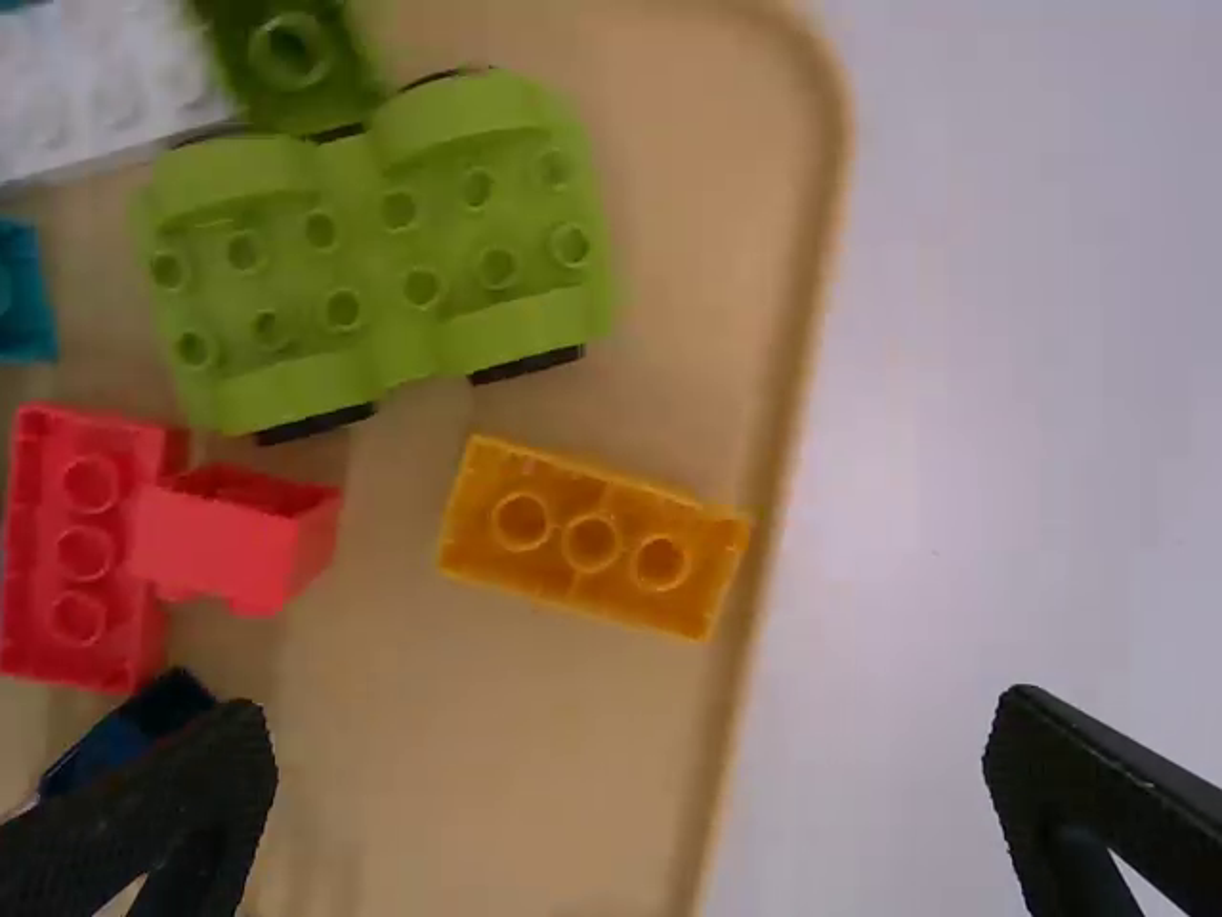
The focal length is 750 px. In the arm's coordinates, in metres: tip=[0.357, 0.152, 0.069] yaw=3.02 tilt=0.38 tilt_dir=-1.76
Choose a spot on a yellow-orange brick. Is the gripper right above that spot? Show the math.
Yellow-orange brick: at (590, 545)
Going straight down, the gripper lands at: (620, 588)
Gap right in the picture ≈ -0.007 m
Gap up in the picture ≈ 0.010 m
Picture right, in the arm's axes = (cos(yaw), sin(yaw)) = (cos(3.02), sin(3.02)) = (-0.993, 0.121)
Picture up, in the arm's axes = (-sin(yaw), cos(yaw)) = (-0.121, -0.993)
Move = gap right × picture right + gap up × picture up = -0.007 × (-0.993, 0.121) + 0.010 × (-0.121, -0.993) = (0.006, -0.011) m
Target = tip + move = (0.357, 0.152) + (0.006, -0.011) = (0.363, 0.141) m
Length of the move = √(0.006² + (-0.011)²) = 0.013 m
Lined up (within 0.02 m)? 0.013 < 0.02, so yes
